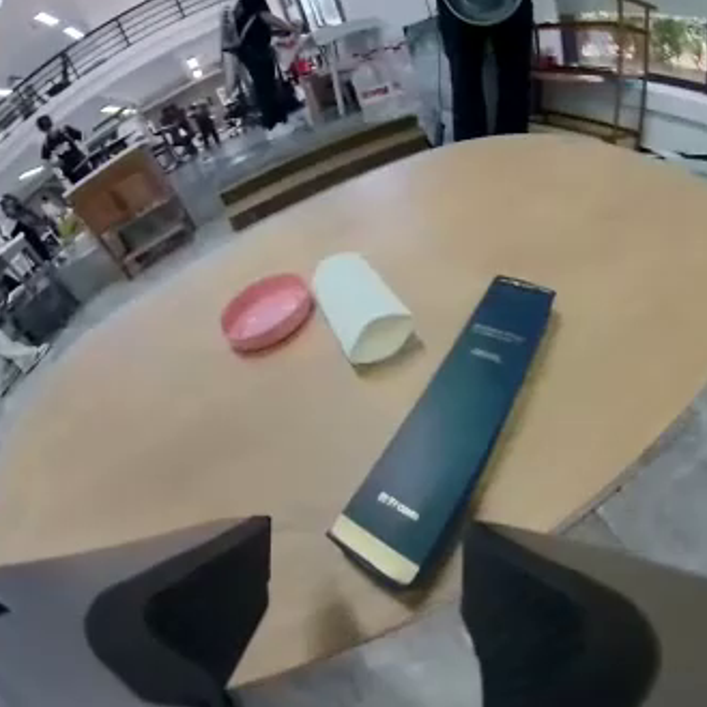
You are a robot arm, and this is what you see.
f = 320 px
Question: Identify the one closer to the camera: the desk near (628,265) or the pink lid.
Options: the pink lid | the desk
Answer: the desk

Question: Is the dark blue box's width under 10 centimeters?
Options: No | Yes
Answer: Yes

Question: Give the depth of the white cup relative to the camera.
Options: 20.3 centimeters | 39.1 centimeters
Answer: 20.3 centimeters

